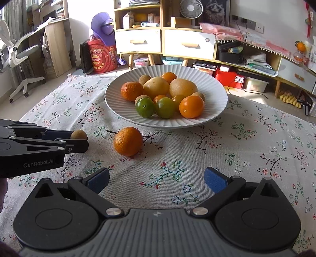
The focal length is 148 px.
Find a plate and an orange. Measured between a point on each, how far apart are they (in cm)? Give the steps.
Plate: pixel (217, 95), depth ≈ 23.1 cm
Orange: pixel (128, 141), depth ≈ 16.8 cm
Gap in the image plane ≈ 15.7 cm
Depth gap = 23.1 - 16.8 = 6.3 cm
Distance = √(gap in the image plane² + depth gap²) = √(15.7² + 6.3²) = 16.9 cm
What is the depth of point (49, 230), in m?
0.034
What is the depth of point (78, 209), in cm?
5.0
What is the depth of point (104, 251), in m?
0.032
